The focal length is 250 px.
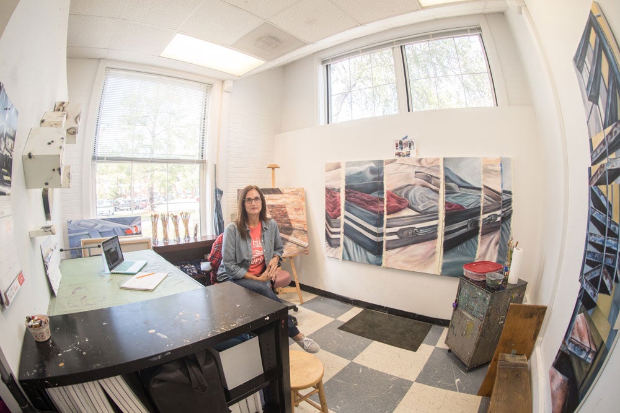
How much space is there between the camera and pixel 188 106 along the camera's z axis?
3.50 meters

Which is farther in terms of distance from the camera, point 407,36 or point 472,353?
point 407,36

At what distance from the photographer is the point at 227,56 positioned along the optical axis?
300 cm

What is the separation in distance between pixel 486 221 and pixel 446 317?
111cm

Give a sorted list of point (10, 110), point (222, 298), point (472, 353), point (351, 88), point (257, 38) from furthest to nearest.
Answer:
point (351, 88) → point (257, 38) → point (472, 353) → point (222, 298) → point (10, 110)

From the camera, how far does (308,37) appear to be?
264cm

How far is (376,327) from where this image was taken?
277 cm

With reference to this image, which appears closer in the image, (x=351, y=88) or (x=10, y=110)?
(x=10, y=110)

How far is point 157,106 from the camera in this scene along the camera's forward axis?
3270 millimetres

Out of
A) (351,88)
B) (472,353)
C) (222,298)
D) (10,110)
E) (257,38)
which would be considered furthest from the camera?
(351,88)

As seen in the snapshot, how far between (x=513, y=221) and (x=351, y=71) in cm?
270

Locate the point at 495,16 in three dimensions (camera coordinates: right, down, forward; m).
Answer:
(1.97, -2.03, 2.70)

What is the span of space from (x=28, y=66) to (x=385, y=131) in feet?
9.52

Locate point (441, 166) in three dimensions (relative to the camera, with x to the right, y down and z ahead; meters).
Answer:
(1.41, -0.42, 2.71)

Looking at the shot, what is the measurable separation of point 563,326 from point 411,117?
2.32 m

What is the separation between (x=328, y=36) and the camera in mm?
2621

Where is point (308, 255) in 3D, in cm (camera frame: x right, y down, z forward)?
(-2, 73, 379)

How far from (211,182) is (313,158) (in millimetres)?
1500

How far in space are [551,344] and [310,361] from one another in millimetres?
1281

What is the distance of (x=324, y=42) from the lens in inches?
109

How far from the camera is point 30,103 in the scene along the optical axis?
1.04m

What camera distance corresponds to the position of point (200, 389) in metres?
0.92
